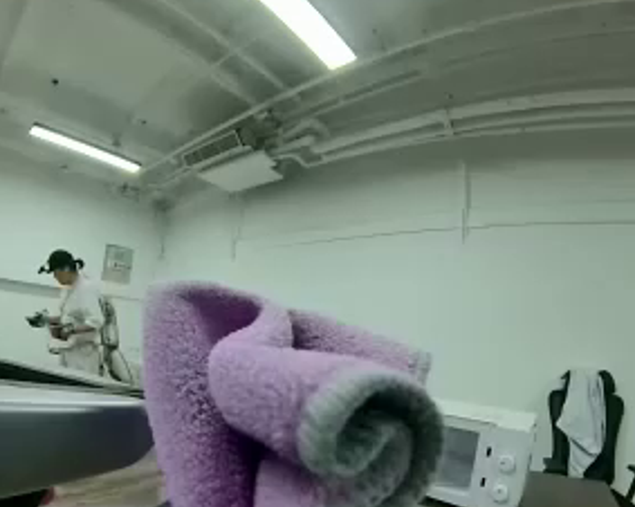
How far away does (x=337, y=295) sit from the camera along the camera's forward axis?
3.201 metres

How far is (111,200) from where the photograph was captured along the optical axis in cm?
448.7

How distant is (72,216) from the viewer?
3.972m

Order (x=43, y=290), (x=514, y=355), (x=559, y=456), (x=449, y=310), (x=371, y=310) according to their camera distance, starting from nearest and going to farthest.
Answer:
(x=559, y=456) < (x=514, y=355) < (x=449, y=310) < (x=371, y=310) < (x=43, y=290)

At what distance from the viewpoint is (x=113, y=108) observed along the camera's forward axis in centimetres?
339.7

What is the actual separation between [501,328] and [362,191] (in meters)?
1.767

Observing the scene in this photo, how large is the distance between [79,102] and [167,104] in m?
1.002

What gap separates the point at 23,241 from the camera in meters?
3.374

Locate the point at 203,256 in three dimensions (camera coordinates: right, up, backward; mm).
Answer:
(-1587, -17, -4592)

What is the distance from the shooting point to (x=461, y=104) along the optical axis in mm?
2336

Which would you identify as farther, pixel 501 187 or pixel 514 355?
pixel 501 187

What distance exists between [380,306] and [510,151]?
5.491ft

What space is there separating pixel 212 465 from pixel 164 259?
562.1 centimetres

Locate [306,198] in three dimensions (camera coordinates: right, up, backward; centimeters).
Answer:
(-11.7, 60.2, -376.3)

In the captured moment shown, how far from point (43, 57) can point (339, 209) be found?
3284 mm

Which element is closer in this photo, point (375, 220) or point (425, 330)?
point (425, 330)

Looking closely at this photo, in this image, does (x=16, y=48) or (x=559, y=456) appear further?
(x=16, y=48)

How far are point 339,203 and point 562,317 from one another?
2193mm

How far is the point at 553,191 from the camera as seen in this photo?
239.9 cm

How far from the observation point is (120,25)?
2406 mm

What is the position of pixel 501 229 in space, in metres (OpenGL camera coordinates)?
(1.412, 0.214, -2.550)

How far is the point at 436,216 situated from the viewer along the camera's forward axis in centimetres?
288.1

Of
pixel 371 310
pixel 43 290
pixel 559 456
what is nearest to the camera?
pixel 559 456
